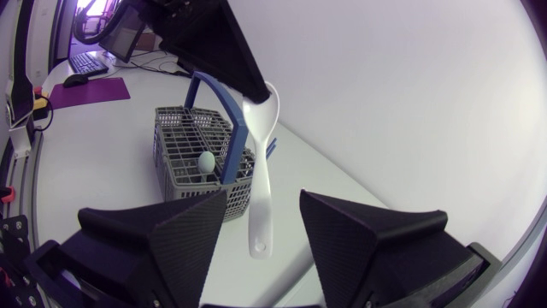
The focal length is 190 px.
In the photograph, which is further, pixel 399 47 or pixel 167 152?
pixel 399 47

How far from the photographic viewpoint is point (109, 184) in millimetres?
281

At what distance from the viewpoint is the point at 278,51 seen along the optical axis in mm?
809

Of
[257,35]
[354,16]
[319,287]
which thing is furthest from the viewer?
[257,35]

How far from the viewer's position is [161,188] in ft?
1.07

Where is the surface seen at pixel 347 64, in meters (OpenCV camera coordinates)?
(0.302, -0.294, 0.632)

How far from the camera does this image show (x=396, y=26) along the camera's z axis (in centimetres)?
47.4

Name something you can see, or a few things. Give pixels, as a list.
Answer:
- white spoon (257, 171)

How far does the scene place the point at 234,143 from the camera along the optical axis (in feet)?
0.76

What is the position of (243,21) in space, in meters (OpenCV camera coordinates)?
(-0.122, -0.664, 0.901)

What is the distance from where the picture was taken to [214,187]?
0.819 ft

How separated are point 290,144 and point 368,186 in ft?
1.14

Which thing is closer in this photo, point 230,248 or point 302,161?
point 230,248

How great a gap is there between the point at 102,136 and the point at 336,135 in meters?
0.77

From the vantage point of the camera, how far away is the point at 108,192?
26.6 centimetres

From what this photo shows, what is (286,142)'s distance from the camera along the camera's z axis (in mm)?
722

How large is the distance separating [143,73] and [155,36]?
1437 millimetres

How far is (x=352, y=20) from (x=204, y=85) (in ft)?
2.46
